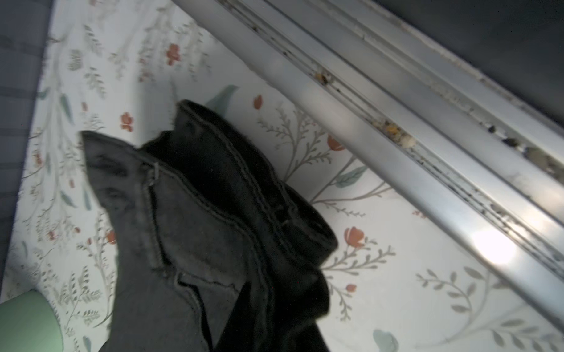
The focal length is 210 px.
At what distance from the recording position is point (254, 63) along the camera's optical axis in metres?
0.13

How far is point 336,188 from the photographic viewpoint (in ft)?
0.41

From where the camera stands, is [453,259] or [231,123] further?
[231,123]

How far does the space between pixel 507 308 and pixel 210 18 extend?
8.97 inches

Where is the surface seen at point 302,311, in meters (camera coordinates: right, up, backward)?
(0.007, -0.045, -0.074)

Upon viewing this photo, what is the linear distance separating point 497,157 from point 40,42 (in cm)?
39.8

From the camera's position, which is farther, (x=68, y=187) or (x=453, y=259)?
(x=68, y=187)

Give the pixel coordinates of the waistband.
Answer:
(242, 173)

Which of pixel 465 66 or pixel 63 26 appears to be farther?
pixel 63 26

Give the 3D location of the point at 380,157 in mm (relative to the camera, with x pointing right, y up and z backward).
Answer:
(53, 9, -115)

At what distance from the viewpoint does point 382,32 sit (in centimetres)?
12.1

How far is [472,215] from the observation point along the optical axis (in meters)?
0.10

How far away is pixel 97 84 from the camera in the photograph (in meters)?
0.19

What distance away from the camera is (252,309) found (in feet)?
0.24

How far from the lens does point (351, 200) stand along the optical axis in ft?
0.40

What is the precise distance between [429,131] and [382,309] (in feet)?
0.32

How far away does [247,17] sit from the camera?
135 millimetres

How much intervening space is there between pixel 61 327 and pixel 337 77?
0.47m
